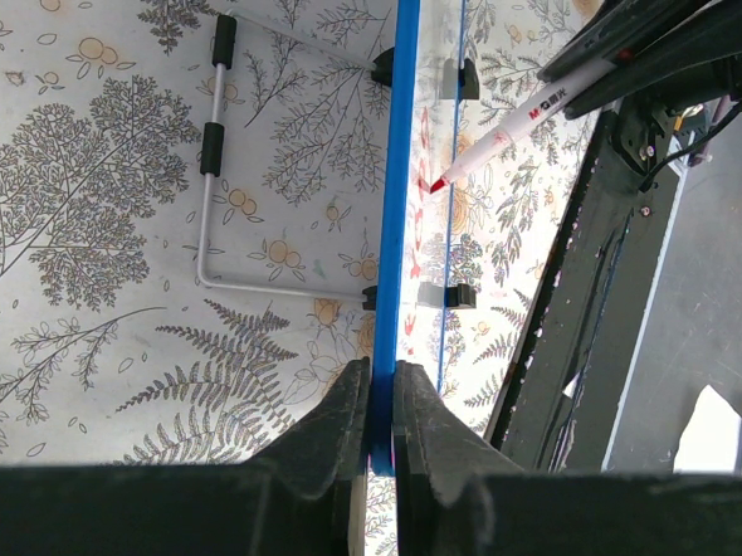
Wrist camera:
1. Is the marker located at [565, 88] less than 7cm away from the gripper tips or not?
no
